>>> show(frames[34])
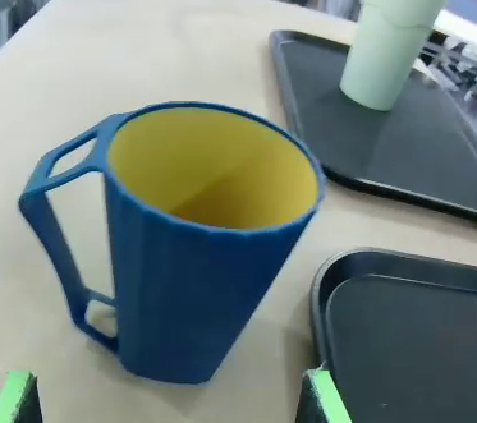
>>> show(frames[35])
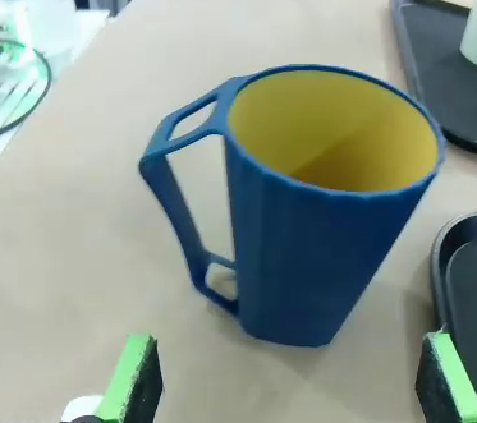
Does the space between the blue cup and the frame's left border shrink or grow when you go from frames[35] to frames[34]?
shrink
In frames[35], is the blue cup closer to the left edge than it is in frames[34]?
no
